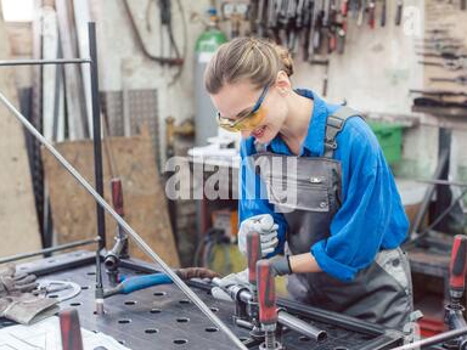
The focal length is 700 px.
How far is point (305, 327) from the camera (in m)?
1.533
